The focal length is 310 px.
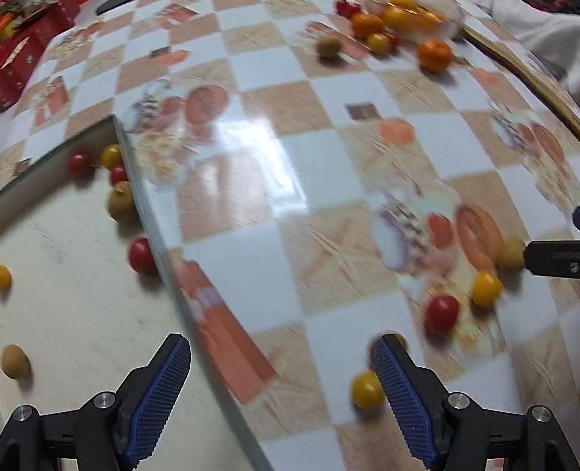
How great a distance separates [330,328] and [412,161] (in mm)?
138

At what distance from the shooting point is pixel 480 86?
258 millimetres

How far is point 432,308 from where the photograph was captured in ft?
0.52

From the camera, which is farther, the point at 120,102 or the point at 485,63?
the point at 485,63

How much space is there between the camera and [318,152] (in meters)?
0.22

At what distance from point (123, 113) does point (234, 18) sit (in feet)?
0.63

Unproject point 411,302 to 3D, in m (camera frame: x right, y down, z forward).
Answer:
(0.075, 0.040, 0.175)

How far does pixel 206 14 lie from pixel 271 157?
11.08 inches

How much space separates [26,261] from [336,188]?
0.25m

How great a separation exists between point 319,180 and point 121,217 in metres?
0.14

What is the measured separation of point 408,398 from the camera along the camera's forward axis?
7.7cm

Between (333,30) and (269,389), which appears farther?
(333,30)

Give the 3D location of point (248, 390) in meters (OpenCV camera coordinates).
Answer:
(-0.023, 0.088, 0.158)

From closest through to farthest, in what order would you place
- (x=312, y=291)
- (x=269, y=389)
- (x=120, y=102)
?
(x=269, y=389)
(x=312, y=291)
(x=120, y=102)

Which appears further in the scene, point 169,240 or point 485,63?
point 485,63

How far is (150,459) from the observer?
0.13m

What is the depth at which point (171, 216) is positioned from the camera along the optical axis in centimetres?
20.3

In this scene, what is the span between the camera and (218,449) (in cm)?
14.1

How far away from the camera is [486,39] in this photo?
0.949 feet

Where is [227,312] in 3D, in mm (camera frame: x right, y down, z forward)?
(-37, 46, 176)

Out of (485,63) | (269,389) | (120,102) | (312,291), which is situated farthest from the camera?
(485,63)

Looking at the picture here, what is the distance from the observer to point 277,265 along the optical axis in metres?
0.19

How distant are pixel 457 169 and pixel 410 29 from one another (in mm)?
175
